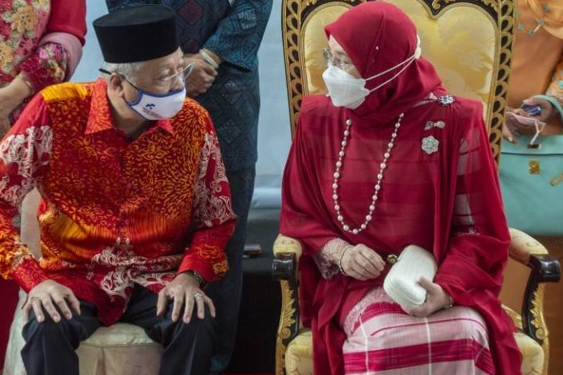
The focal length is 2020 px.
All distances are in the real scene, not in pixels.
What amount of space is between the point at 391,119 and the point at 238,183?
1.34 m

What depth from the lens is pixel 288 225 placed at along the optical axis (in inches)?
218

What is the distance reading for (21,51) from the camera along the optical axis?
6.13 meters

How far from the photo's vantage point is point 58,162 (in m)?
5.29

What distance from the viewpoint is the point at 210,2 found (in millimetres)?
6164

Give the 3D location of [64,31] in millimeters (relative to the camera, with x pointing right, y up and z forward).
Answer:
(-675, 483, 6263)

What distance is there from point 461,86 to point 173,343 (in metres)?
1.36

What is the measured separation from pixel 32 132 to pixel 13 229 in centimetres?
26

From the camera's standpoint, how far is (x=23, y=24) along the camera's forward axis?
6101mm

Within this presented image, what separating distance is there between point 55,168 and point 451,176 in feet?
3.41

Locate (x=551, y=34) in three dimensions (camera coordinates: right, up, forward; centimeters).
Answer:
(87, 49, 650)

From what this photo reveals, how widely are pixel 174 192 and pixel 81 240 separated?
0.28 metres

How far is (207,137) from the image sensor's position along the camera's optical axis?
5.48 metres

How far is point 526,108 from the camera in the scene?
647 cm

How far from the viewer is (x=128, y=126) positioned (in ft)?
17.4

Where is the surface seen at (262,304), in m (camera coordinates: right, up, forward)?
(-0.07, -0.42, 7.22)

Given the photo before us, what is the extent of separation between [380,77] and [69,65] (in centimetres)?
147

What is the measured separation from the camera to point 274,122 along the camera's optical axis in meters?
8.22
